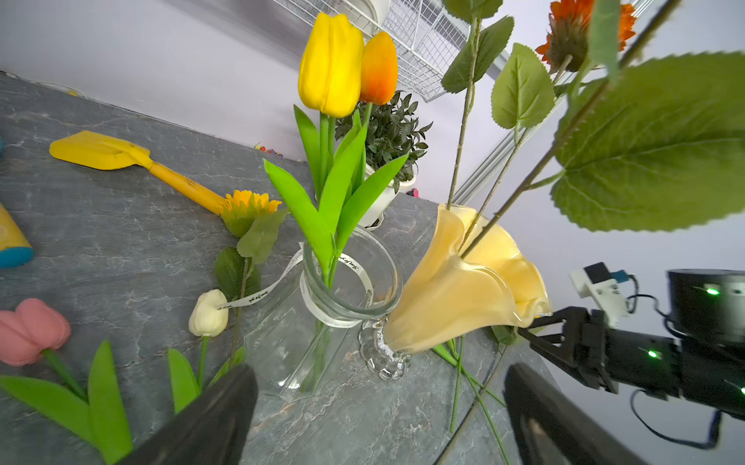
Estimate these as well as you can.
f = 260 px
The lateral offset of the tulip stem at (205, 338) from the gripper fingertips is 18 cm left.
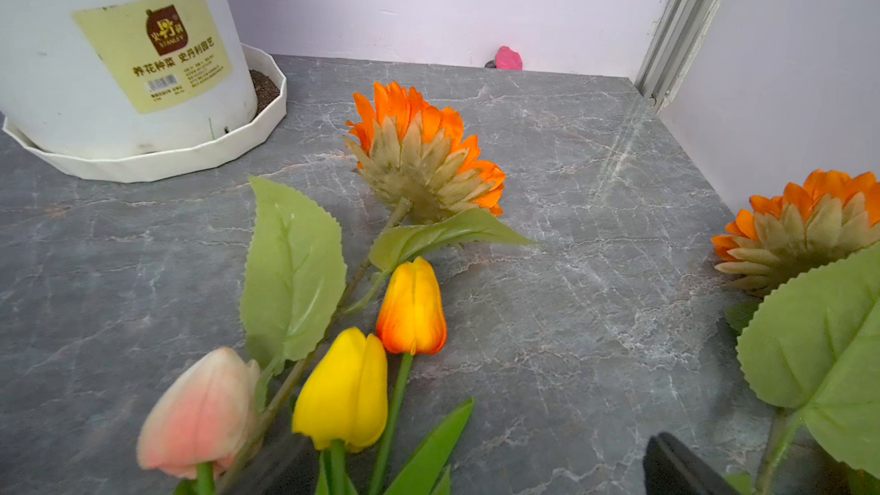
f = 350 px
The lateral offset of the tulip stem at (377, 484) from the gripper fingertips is 4 cm left.
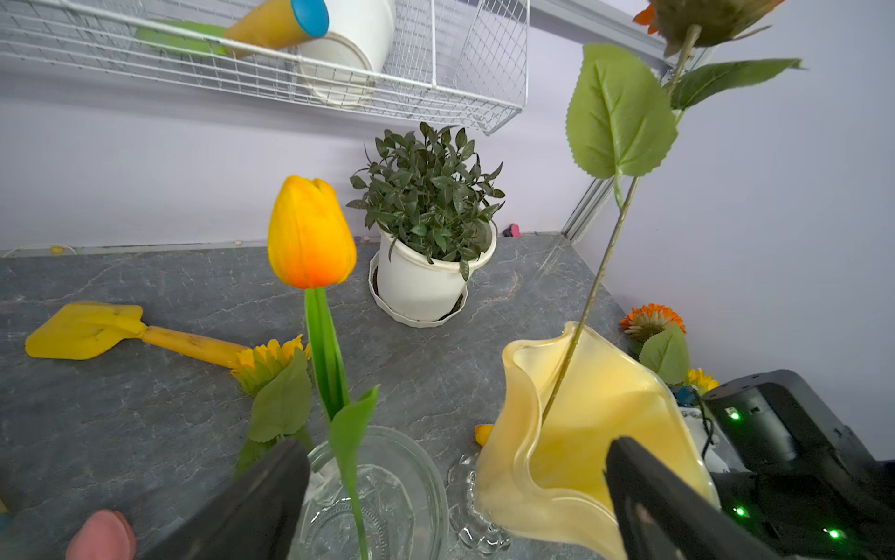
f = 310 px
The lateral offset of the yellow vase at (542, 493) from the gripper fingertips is 5 cm right.
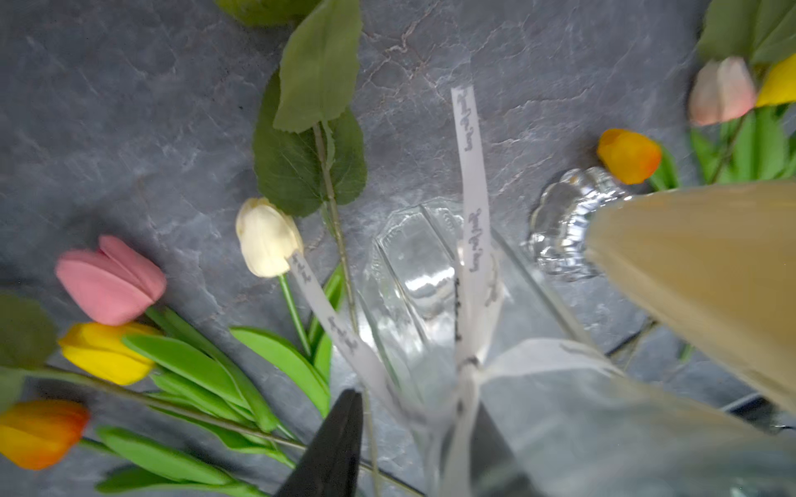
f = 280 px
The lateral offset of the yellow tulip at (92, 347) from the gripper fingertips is 17 cm left.
